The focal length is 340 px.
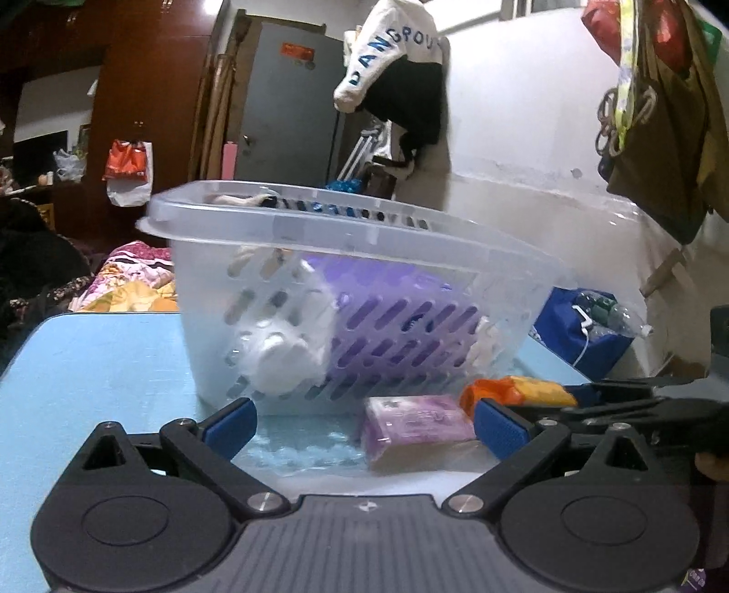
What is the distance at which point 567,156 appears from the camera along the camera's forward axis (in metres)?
0.743

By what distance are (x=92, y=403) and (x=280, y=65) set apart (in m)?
2.714

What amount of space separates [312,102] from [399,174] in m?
1.424

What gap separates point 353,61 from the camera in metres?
0.979

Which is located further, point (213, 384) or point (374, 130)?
point (374, 130)

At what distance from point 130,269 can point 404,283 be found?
1073 mm

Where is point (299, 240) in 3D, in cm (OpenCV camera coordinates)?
(-2.9, -3.7, 14.6)

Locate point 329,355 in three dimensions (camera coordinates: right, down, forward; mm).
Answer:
(-21, 19, 202)

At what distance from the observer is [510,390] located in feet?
0.667

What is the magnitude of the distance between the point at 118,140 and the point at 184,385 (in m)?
2.332

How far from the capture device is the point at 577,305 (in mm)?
681

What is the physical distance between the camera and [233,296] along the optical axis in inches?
6.46

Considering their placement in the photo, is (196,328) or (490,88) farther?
(490,88)

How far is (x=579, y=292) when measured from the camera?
2.339 ft

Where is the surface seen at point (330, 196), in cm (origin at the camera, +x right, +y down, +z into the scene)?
(-3.4, -12.4, 31.5)

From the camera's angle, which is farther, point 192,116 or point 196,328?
point 192,116

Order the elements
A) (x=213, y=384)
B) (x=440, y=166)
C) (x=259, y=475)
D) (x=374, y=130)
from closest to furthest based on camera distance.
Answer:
(x=259, y=475) < (x=213, y=384) < (x=440, y=166) < (x=374, y=130)

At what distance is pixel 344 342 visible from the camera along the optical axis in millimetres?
200

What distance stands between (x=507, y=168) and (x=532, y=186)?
129mm

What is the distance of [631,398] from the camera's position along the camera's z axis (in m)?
0.187

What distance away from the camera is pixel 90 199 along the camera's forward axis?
1622 millimetres

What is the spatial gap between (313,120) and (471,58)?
5.329 feet

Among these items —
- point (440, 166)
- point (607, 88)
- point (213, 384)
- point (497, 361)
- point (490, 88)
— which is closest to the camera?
point (213, 384)
